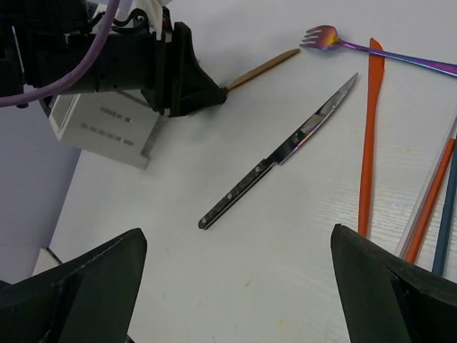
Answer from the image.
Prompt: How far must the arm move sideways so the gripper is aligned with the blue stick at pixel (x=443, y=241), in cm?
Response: Right: 13.3 centimeters.

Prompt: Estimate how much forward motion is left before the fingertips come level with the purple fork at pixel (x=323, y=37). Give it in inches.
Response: 9.7 inches.

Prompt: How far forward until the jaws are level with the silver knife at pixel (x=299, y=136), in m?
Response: 0.178 meters.

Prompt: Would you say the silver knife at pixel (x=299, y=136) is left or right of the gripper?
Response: Right.

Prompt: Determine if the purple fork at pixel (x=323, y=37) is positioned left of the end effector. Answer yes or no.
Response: No.

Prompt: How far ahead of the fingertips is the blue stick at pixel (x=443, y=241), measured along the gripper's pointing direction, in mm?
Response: 41 millimeters.

